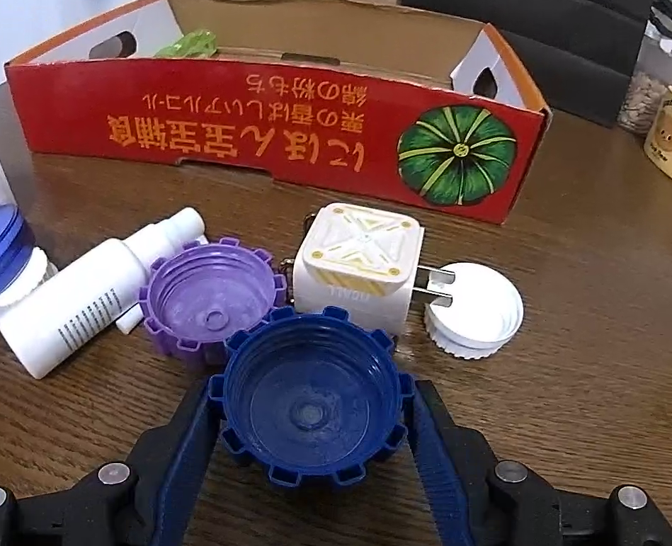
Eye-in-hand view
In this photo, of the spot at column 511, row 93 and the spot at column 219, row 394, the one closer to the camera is the spot at column 219, row 394.
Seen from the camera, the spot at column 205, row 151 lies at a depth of 22.7 centimetres.
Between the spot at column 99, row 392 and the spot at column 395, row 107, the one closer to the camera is the spot at column 99, row 392.
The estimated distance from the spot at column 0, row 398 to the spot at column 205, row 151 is 16.4 centimetres.
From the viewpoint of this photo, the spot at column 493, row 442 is 13.8 centimetres away.
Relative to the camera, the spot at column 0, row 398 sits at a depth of 12.5 centimetres.
